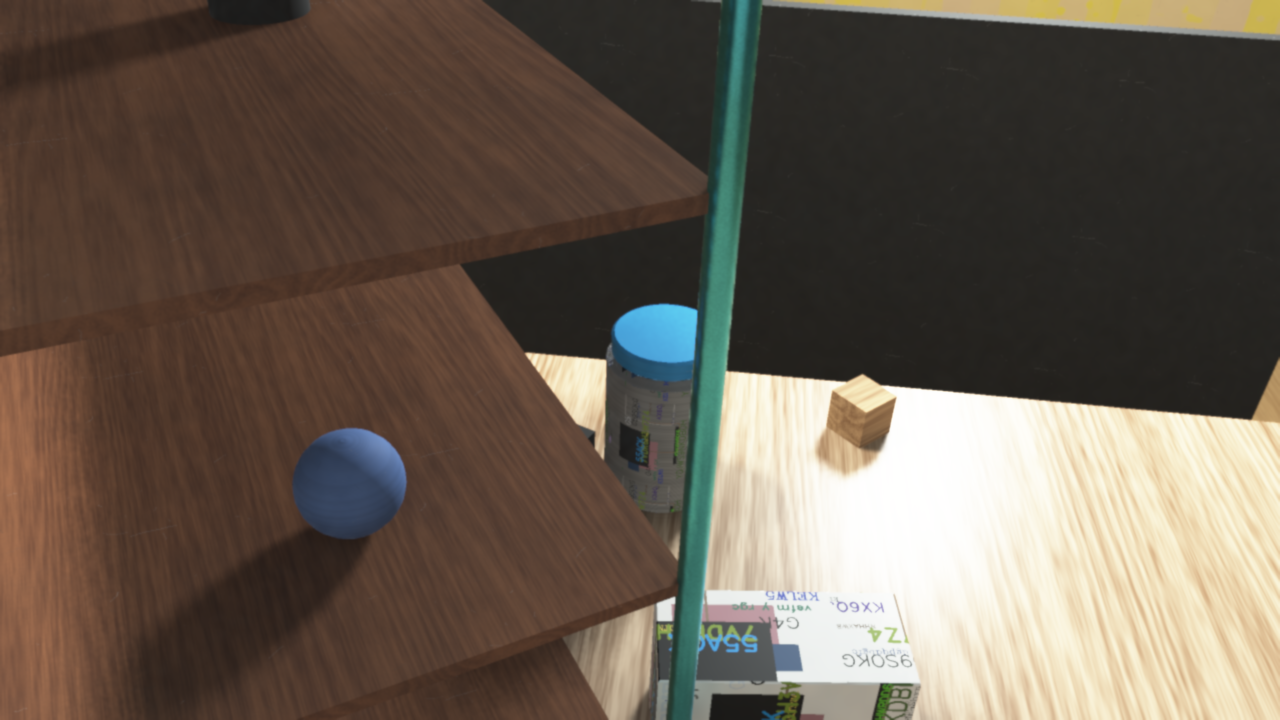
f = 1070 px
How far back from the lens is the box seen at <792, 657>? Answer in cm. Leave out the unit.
54.8
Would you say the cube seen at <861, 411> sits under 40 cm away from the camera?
No.
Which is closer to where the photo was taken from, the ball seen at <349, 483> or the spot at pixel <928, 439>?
ball seen at <349, 483>
